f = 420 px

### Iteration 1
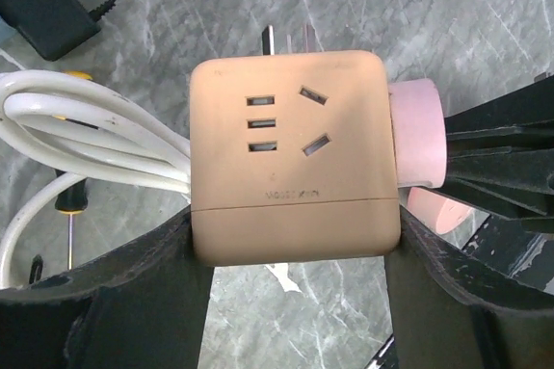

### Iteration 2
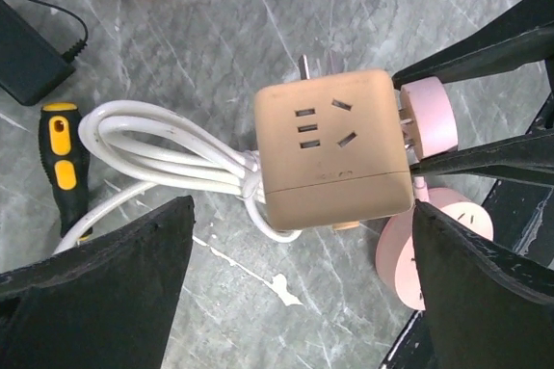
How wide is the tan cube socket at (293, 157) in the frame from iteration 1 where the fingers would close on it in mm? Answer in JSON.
{"answer_mm": 55}
